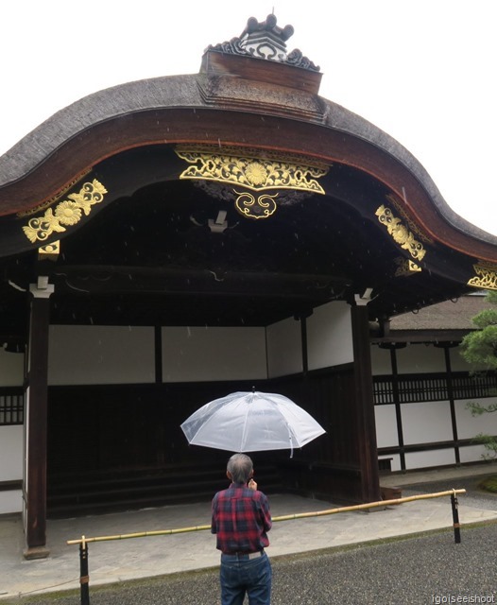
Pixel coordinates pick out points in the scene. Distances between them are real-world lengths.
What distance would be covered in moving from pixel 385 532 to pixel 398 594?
83.8 inches

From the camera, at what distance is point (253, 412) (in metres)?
4.61

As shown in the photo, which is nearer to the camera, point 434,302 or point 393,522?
point 393,522

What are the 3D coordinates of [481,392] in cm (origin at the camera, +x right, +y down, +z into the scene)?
(539, 209, 1304)

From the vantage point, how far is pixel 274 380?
422 inches

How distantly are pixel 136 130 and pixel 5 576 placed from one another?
4.65m

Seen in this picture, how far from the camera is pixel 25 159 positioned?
5555 millimetres

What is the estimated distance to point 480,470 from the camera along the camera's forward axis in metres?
11.9

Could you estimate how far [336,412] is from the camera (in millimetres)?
8719

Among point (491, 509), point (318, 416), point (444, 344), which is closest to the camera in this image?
point (491, 509)

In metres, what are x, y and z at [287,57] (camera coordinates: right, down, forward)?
(0.46, -2.90, 6.66)

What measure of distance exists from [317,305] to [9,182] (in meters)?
5.44

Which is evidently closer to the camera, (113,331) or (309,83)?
(309,83)

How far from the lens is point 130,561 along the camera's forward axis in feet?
19.6

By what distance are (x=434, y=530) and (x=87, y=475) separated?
220 inches

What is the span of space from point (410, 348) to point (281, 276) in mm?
5470

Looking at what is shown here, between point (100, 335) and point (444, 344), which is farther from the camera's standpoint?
point (444, 344)

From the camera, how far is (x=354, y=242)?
786cm

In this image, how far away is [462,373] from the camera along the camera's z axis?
1284 centimetres

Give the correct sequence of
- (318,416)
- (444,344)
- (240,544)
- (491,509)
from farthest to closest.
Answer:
(444,344) → (318,416) → (491,509) → (240,544)

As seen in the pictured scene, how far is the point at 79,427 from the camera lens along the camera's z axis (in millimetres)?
9578

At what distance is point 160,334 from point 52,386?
6.87 feet

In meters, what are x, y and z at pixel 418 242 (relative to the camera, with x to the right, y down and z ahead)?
(2.22, -0.78, 7.36)
